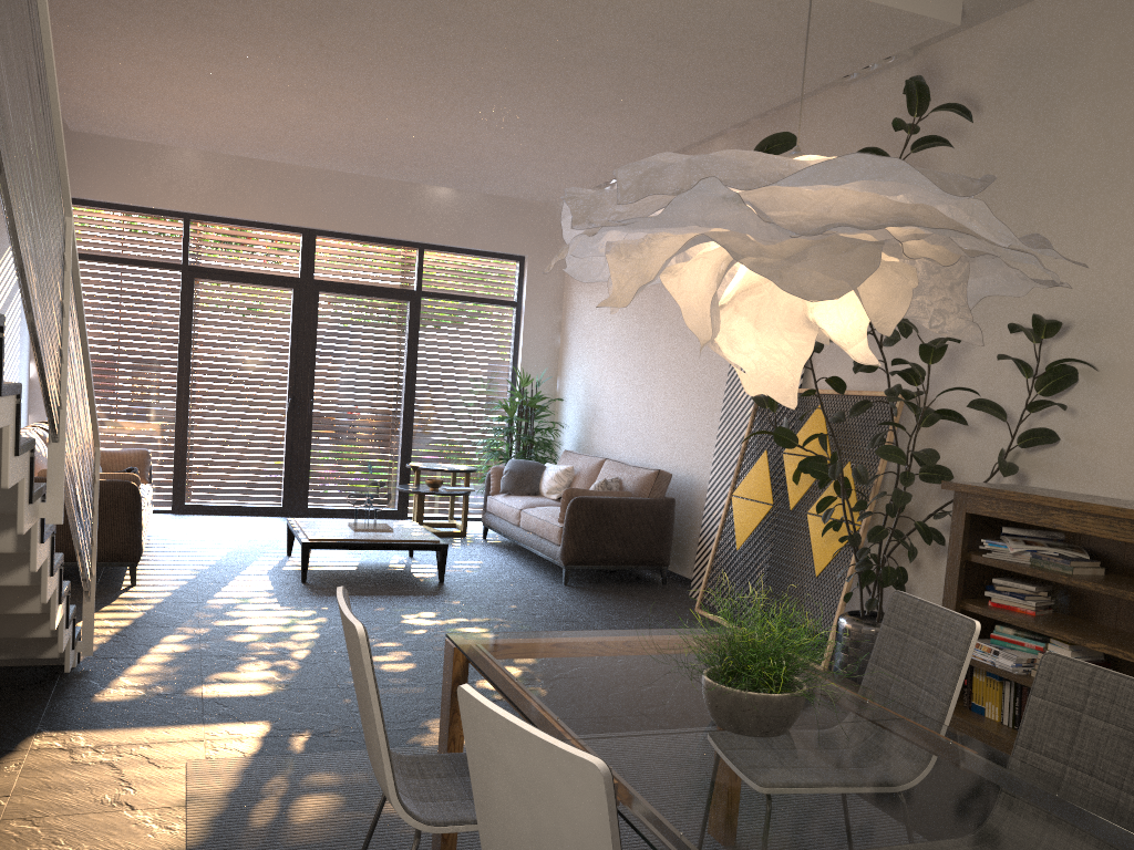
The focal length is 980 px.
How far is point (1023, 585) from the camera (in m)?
4.507
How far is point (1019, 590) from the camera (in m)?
4.511
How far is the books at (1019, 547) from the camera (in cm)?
449.6
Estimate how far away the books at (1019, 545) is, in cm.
450.3
